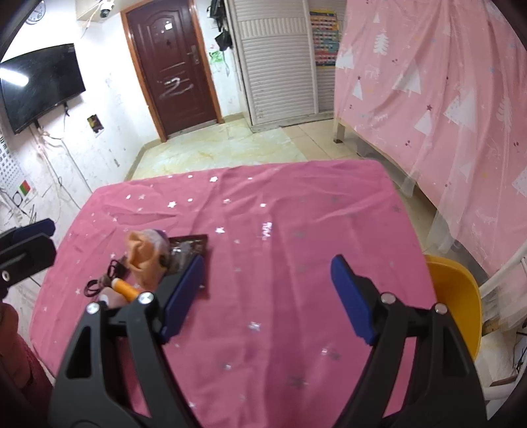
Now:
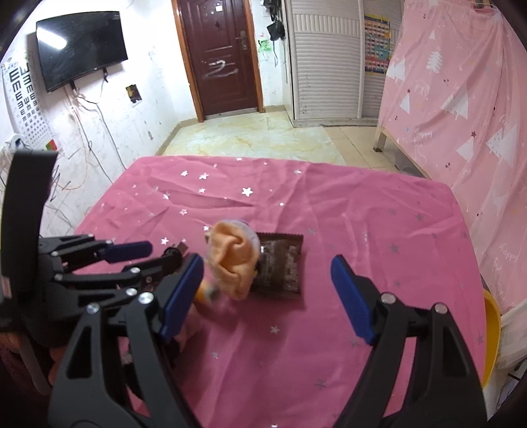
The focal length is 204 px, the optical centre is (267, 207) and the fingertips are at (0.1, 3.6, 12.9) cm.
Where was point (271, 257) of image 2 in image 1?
[179, 256]
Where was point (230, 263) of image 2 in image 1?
[138, 261]
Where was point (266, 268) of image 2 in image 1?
[173, 265]
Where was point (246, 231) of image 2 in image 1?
[152, 236]
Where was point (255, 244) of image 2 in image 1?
[157, 245]
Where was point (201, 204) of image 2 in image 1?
[138, 221]
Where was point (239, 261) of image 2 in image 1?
[144, 259]
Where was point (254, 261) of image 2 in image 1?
[154, 258]
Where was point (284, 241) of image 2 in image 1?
[192, 241]
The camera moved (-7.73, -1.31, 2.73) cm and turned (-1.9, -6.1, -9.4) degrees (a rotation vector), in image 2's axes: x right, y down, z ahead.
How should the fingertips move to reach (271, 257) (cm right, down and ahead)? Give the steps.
In image 1: (179, 256)
Lens distortion: too large to triangulate
Estimated depth ≈ 16.7 cm
Right of the camera = (x - centre x) × depth / focal length = (271 - 267) × 16.7 / 204 = 0.3 cm
Down from the camera = (y - centre y) × depth / focal length = (257 - 207) × 16.7 / 204 = 4.1 cm
From the fingertips = (right, down, depth) - fingertips = (0.3, 4.1, 16.7) - (0.1, 3.6, 12.9) = (0.2, 0.5, 3.8) cm
Between the fingers? no
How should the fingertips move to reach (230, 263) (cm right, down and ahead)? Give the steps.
In image 1: (138, 261)
Lens distortion: too large to triangulate
Estimated depth ≈ 13.3 cm
Right of the camera ≈ -2.5 cm
Down from the camera ≈ 3.8 cm
From the fingertips = (right, down, depth) - fingertips = (-2.5, 3.8, 13.3) - (0.1, 3.6, 12.9) = (-2.6, 0.2, 0.4) cm
Between the fingers? maybe
